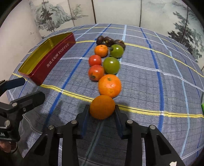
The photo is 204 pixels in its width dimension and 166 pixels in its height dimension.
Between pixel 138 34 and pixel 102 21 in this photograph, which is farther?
pixel 102 21

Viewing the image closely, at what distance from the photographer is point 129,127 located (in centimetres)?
6.9

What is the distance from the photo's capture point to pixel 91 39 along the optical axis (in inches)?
10.93

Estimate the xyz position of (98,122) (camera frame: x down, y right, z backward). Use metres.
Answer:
(0.058, -0.004, -0.118)

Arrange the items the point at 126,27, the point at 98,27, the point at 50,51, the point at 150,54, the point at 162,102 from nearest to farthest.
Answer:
the point at 162,102 → the point at 50,51 → the point at 150,54 → the point at 126,27 → the point at 98,27

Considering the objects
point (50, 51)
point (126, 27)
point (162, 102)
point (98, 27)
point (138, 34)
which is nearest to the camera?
point (162, 102)

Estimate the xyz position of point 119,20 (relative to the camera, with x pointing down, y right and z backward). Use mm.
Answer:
(-703, 196, -598)

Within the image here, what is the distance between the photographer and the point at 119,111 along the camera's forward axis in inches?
3.78

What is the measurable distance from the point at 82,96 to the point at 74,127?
0.265ft

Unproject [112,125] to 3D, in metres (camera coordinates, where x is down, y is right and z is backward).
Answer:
(0.062, 0.018, -0.113)

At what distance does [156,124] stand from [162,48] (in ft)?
0.97

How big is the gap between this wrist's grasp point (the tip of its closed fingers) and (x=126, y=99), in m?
0.05

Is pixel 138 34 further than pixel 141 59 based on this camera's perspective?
Yes

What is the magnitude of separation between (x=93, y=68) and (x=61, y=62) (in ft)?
0.46

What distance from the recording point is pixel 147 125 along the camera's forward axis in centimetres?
10.4

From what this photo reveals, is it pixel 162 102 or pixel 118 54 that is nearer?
pixel 162 102

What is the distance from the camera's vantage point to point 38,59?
10.36 inches

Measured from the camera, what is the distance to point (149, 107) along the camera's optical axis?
12.0 cm

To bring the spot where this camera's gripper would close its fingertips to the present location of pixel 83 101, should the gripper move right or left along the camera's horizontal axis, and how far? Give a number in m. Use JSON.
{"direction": "left", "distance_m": 0.033}

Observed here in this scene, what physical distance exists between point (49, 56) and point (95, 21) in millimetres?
828

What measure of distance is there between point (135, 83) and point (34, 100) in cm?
17.1

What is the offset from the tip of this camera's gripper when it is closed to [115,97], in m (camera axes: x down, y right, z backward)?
(-0.018, 0.025, -0.010)

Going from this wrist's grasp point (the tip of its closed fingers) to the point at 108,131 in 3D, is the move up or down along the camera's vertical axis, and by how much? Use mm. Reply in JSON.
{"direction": "down", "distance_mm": 34}

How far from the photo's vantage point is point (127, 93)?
0.458 feet

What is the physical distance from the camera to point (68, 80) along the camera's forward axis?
17.0cm

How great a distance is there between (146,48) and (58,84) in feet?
0.97

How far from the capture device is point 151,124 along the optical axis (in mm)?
103
